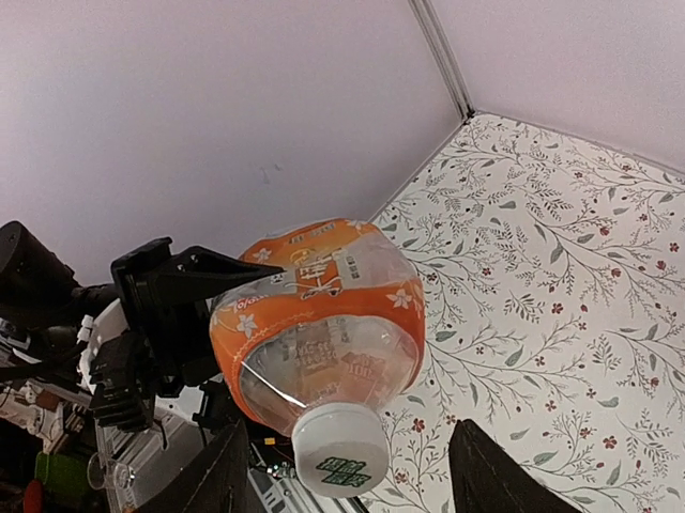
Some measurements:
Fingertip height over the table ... 0.391 m
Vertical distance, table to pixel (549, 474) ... 0.000 m
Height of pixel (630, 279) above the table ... 0.000 m
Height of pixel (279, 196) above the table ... 0.153 m
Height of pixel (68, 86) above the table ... 0.548 m
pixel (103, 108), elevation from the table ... 0.483 m
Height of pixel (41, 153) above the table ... 0.512 m
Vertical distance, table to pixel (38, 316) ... 0.436 m
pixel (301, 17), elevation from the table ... 0.383 m
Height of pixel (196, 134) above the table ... 0.343 m
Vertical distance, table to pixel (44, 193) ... 0.470 m
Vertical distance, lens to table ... 0.484 m
